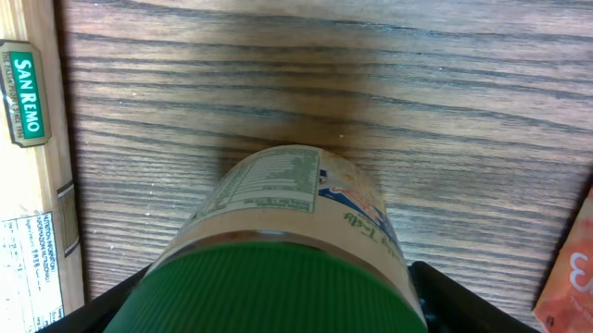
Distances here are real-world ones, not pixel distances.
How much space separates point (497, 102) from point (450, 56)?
0.072 feet

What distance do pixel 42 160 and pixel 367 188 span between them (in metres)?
0.114

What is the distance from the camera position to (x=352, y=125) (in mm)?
105

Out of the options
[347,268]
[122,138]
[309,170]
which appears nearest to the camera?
[347,268]

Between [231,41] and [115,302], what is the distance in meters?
0.081

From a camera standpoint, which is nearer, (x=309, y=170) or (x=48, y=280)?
(x=309, y=170)

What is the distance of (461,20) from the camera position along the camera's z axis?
9.0 cm

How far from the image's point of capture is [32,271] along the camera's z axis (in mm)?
115

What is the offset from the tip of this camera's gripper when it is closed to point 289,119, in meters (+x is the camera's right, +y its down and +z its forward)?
(-0.001, -0.051, 0.012)

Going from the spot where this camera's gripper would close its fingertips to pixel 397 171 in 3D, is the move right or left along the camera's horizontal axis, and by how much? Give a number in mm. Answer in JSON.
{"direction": "right", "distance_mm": 38}

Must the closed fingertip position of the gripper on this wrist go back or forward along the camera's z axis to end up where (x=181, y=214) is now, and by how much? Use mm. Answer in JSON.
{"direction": "forward", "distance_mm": 31}

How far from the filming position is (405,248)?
4.74 inches

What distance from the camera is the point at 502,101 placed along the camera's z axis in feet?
0.319

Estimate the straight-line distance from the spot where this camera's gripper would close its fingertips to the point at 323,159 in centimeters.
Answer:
3.9

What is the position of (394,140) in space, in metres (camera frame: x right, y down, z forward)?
(0.035, -0.009, 0.105)

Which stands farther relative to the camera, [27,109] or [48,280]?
[48,280]

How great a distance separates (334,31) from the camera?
9.5cm

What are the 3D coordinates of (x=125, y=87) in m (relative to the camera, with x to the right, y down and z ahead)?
(-0.061, -0.028, 0.109)

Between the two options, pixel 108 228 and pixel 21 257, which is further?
pixel 108 228

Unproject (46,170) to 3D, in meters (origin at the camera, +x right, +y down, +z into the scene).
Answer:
(-0.089, 0.002, 0.107)

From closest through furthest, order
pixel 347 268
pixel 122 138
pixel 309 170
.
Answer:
pixel 347 268 < pixel 309 170 < pixel 122 138

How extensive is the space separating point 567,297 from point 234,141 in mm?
132

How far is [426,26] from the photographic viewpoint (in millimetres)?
92

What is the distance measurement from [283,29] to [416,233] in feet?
0.295

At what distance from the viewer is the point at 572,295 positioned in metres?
0.104

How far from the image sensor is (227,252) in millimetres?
63
